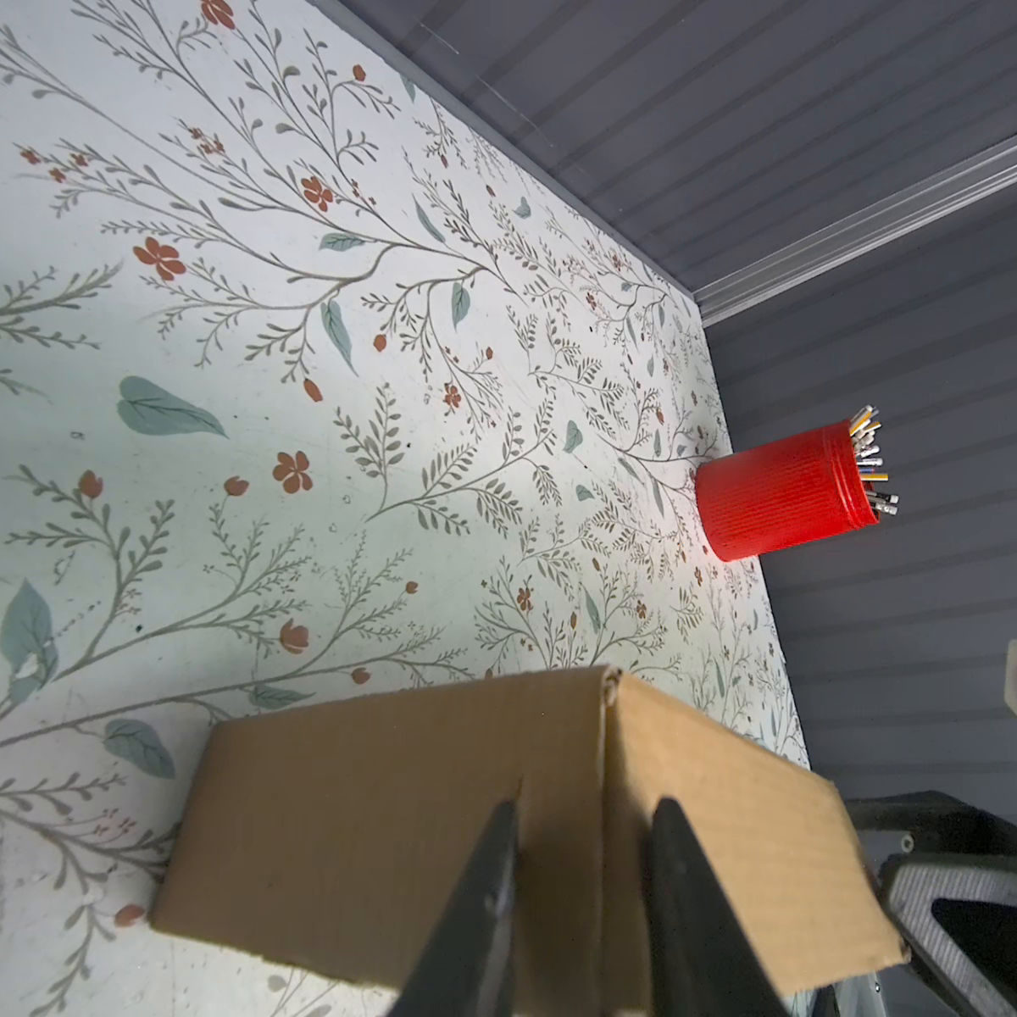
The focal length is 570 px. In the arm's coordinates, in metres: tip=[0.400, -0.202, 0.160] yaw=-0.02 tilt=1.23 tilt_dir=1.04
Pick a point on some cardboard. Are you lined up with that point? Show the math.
Cardboard: at (342, 799)
Spot straight below the gripper: (562, 840)
Offset right in the image ≈ -0.001 m
Offset up in the image ≈ 0.008 m
Image right, in the arm's axes = (cos(yaw), sin(yaw)) = (cos(-0.02), sin(-0.02)) = (1.000, -0.020)
Image up, in the arm's axes = (-sin(yaw), cos(yaw)) = (0.020, 1.000)
Move = offset right · image right + offset up · image up = -0.001 · (1.000, -0.020) + 0.008 · (0.020, 1.000) = (-0.001, 0.008) m
Goal = tip + move = (0.400, -0.202) + (-0.001, 0.008) = (0.399, -0.194) m
Length of the move = √((-0.001)² + 0.008²) = 0.008 m
Lined up (within 0.02 m)? 0.008 < 0.02, so yes
